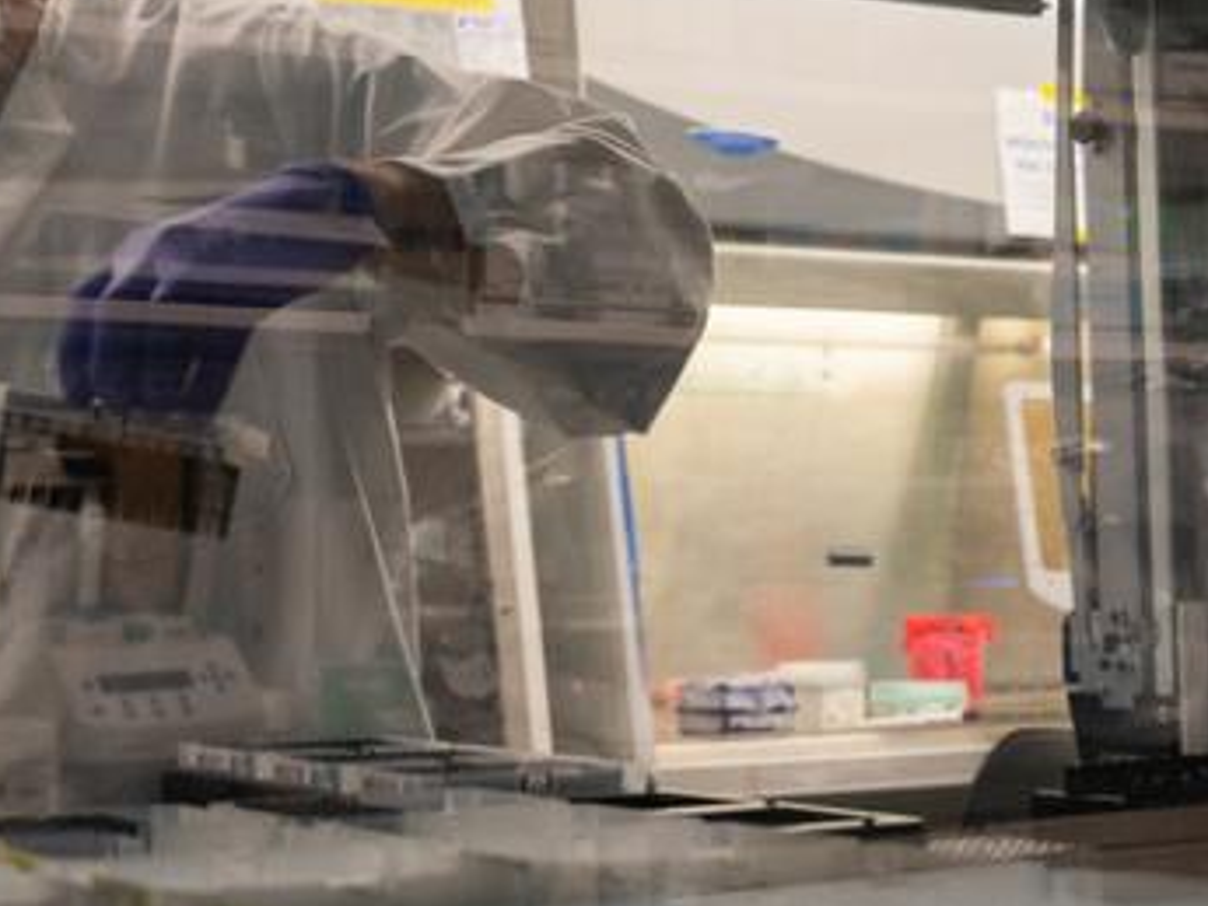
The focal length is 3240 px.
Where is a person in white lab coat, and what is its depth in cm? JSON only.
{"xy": [78, 299], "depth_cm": 222.1}
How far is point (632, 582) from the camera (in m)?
2.59
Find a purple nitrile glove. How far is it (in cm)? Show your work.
Location: (208, 288)
Edge pixels: (61, 393), (362, 183)
Span in the image = √((362 - 61)² + (393 - 183)²) = 367 px
Actual span ≈ 25.2 cm
Distance = focal length · actual span / span in the image = 3240 · 25.2 / 367 = 222.5 cm
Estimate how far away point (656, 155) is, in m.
2.42
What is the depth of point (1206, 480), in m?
2.79
